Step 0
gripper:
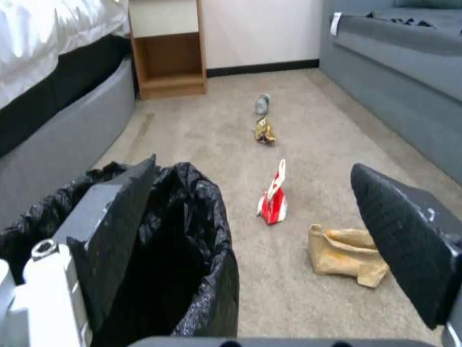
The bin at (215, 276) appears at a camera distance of 21.4cm.
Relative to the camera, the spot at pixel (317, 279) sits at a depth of 55.8cm.
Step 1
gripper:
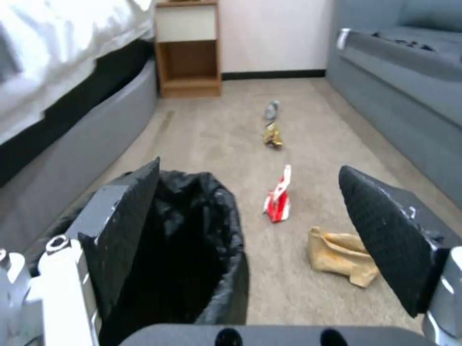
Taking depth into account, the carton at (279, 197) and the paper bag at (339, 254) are 23.6cm apart.
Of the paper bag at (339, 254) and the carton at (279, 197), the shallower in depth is the paper bag.
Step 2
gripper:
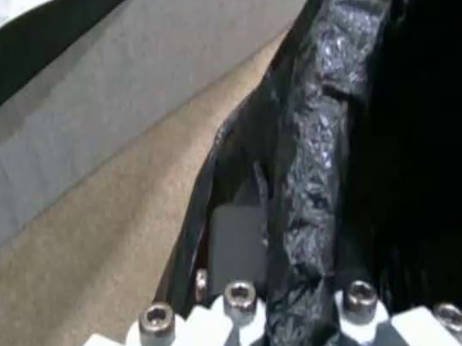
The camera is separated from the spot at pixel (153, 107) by 58.4cm.
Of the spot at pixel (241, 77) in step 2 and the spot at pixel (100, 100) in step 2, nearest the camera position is the spot at pixel (100, 100) in step 2.
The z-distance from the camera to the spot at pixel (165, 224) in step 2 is 53.1cm.
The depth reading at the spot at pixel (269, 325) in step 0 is 49.0cm.
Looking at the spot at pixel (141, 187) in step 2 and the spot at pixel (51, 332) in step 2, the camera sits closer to the spot at pixel (51, 332) in step 2.
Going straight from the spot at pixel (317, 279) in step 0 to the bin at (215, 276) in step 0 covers 41.4cm.
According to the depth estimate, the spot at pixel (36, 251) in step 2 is 49.7cm from the camera.
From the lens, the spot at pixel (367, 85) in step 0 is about 120.1cm away.
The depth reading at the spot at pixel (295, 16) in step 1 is 170.7cm.
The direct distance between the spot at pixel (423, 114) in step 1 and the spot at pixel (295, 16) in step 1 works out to 113.2cm.
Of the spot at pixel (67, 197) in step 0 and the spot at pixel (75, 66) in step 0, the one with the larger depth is the spot at pixel (75, 66) in step 0.
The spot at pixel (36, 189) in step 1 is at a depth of 65.3cm.
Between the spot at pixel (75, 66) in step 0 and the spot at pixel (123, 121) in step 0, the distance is 30.1cm.
